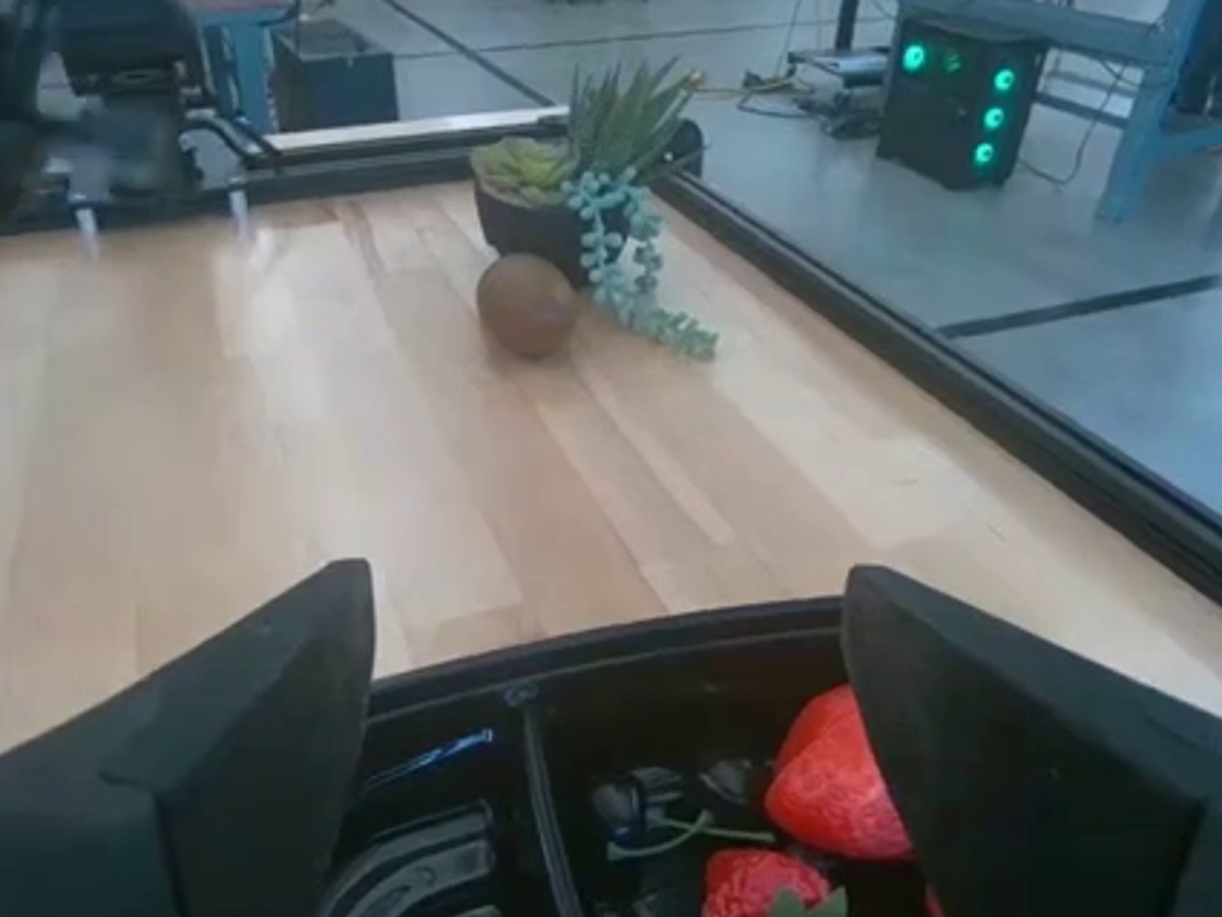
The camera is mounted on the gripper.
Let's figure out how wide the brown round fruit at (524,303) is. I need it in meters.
The true width of the brown round fruit at (524,303) is 0.058 meters.
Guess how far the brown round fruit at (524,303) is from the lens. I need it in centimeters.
The depth of the brown round fruit at (524,303) is 48.9 centimeters.
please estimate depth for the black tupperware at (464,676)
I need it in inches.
The distance from the camera to the black tupperware at (464,676) is 10.0 inches.
